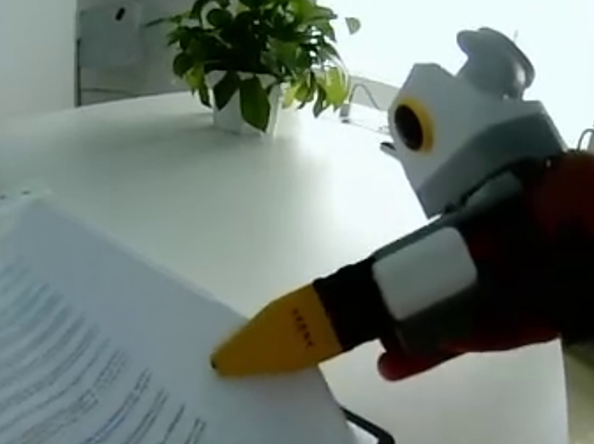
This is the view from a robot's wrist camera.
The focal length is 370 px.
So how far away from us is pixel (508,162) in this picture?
13.5 centimetres.
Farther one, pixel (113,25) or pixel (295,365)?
Pixel (113,25).
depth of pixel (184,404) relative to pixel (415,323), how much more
3.6 centimetres.
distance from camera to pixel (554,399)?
21.8 centimetres.
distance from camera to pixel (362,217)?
44.0 centimetres.
